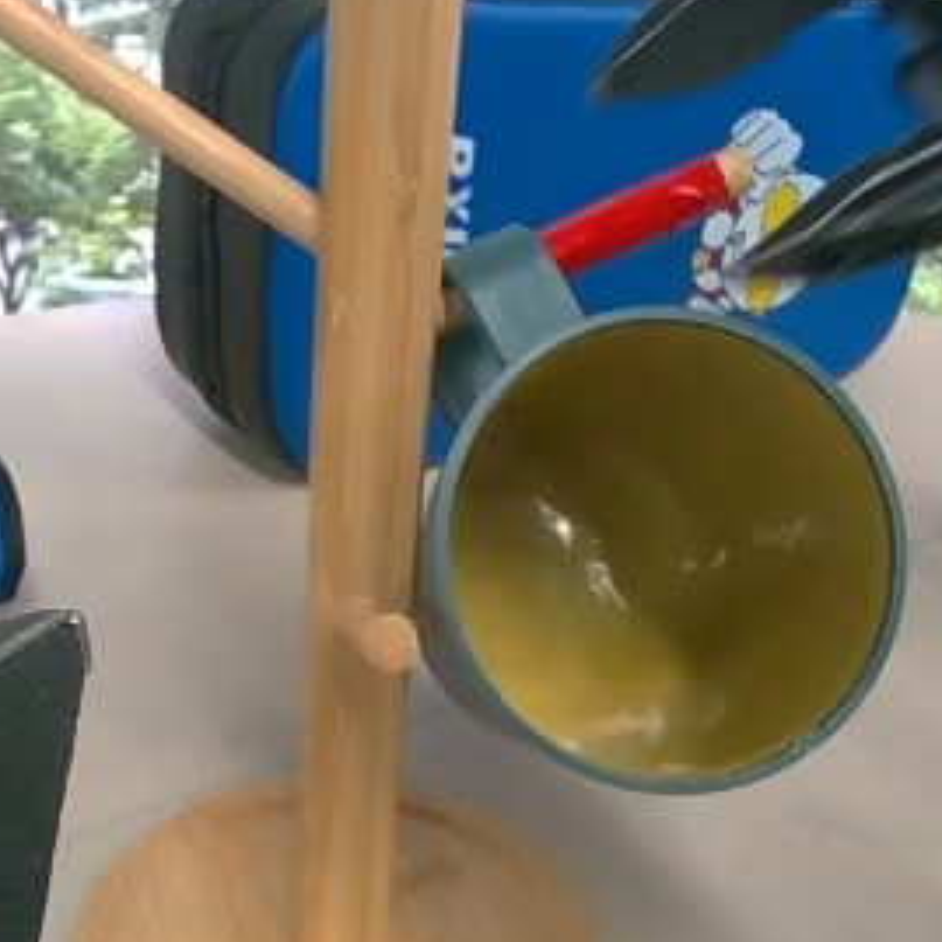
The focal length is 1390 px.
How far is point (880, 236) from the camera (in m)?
0.28
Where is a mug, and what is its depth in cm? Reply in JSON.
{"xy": [660, 600], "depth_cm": 29.2}
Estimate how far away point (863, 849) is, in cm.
35.5
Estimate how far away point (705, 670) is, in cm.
28.1
